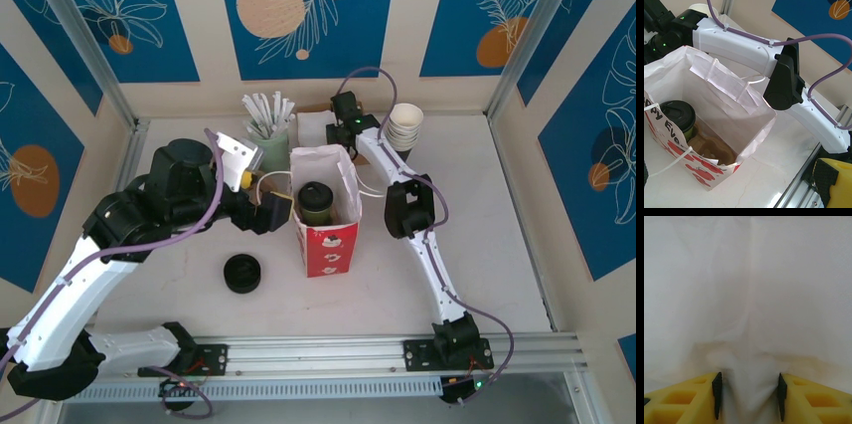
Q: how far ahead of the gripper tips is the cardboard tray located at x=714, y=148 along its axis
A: 0.290 m.
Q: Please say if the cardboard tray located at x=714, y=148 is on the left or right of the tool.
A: Left.
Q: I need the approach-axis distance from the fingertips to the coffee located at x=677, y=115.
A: 0.257 m.
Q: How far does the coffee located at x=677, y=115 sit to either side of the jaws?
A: Left by 0.111 m.
